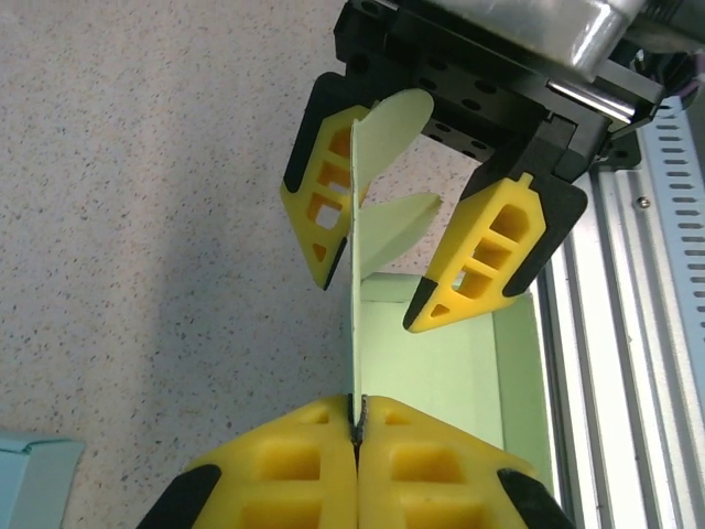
[request] which is nearer, pixel x=21, y=327 or pixel x=520, y=215
[reply] Pixel x=520, y=215 is closest.
[request] Please tell me whether pixel x=392, y=450 or pixel x=120, y=295 is farther from the camera.
[reply] Looks like pixel x=120, y=295.
[request] Can you tell how far pixel x=95, y=51 is from the camera (metres)?
[reply] Pixel x=95, y=51 sits about 0.384 m away.
